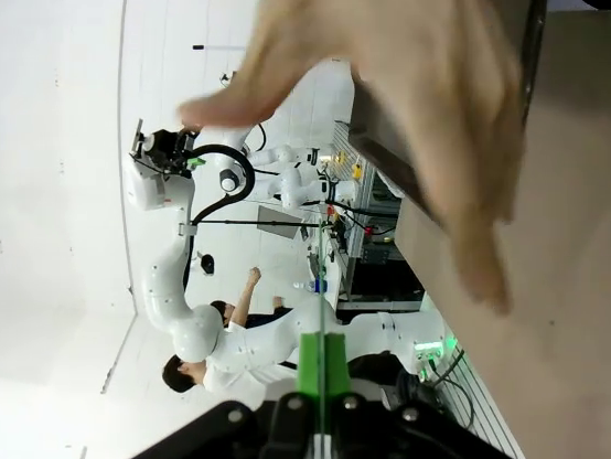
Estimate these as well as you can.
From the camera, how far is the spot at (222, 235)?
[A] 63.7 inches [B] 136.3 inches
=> B
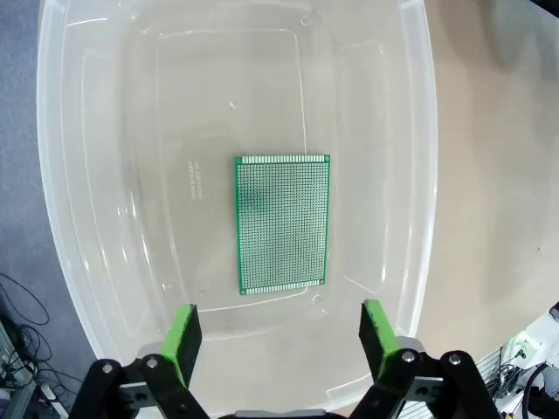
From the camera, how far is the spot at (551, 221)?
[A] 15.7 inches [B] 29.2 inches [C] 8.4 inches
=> A
